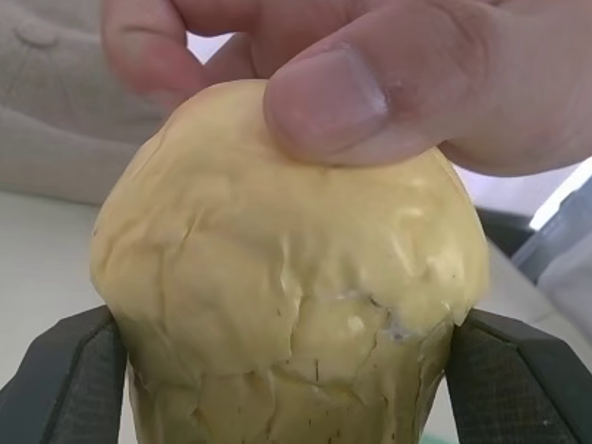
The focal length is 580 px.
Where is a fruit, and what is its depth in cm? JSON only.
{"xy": [286, 365], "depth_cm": 8.2}
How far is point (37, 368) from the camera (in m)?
0.075
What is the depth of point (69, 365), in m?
0.075
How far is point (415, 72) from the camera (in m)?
0.080
